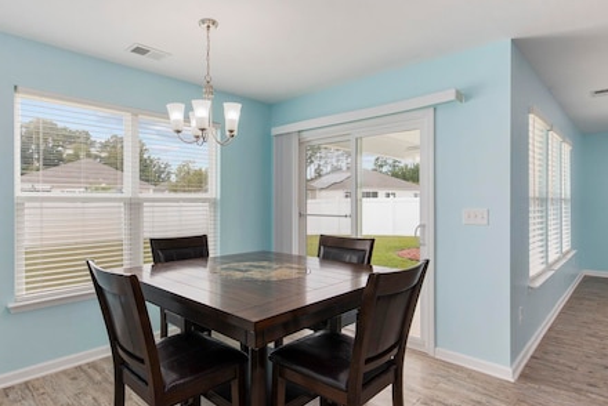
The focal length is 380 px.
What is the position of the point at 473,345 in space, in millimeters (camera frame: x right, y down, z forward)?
(1288, 1110, 3072)

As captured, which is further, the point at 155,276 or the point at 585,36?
the point at 585,36

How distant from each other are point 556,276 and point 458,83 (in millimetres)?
2731

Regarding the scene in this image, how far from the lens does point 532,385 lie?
2802 mm

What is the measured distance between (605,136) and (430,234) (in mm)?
5416

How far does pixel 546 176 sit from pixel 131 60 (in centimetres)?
424

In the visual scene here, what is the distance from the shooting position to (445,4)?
7.80ft

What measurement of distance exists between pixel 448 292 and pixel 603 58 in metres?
2.31

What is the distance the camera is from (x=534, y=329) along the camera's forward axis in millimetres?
3563

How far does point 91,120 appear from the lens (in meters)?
2.95

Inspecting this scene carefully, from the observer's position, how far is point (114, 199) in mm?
3074

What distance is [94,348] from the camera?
288cm

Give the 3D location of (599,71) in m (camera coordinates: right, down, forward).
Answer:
(2.62, -1.19, 3.69)

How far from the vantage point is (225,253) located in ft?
13.0

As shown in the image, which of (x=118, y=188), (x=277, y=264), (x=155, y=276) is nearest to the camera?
(x=155, y=276)

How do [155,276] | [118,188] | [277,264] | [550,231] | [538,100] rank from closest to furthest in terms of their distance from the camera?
[155,276], [277,264], [118,188], [538,100], [550,231]

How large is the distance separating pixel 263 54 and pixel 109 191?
173 cm

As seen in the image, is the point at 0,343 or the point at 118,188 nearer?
the point at 0,343

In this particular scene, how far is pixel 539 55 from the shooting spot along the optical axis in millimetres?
3279

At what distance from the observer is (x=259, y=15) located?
2382 mm

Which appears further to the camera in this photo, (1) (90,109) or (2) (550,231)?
(2) (550,231)

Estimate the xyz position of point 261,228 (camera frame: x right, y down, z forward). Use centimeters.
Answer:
(-52, 30, 439)

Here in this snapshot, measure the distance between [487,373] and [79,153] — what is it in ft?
11.8
